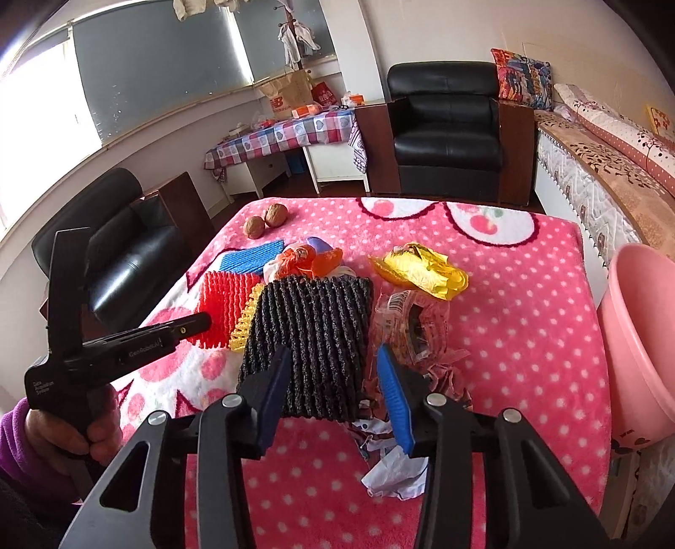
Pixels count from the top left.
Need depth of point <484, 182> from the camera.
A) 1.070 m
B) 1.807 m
A
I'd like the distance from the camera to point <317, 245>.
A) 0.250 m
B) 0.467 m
A
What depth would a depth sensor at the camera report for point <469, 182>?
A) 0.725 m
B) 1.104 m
B
